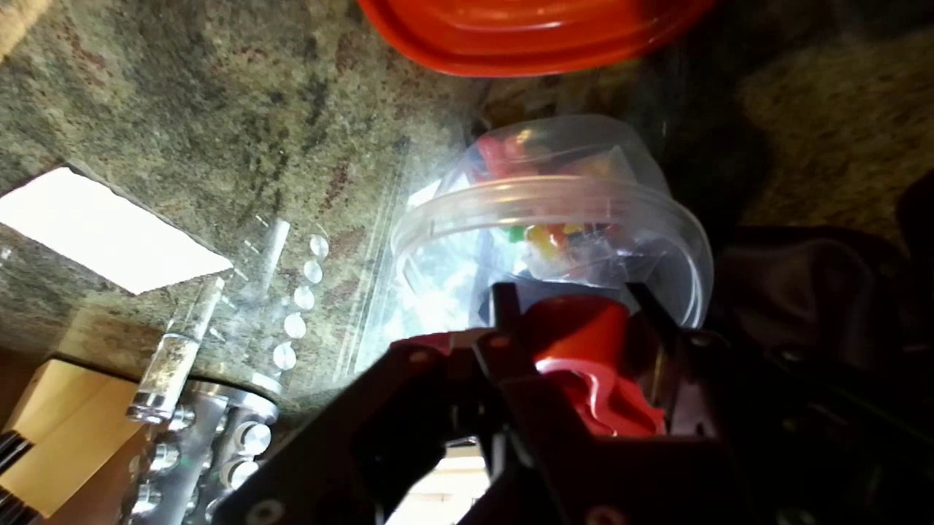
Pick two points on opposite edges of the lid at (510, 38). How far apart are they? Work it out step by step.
Physical span ≈ 12.8 cm
Endpoints: (385, 38), (673, 38)
Span in the image = 673 − 385 = 288 px
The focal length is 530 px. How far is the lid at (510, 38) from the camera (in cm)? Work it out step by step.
Depth = focal length × physical span ÷ span in the image = 530 × 12.8 ÷ 288 = 23.6 cm
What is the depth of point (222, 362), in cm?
80.1
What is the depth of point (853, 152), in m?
0.29
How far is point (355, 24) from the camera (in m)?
0.26
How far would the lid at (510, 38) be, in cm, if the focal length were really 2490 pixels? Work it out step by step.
Depth = focal length × physical span ÷ span in the image = 2490 × 12.8 ÷ 288 = 110.7 cm
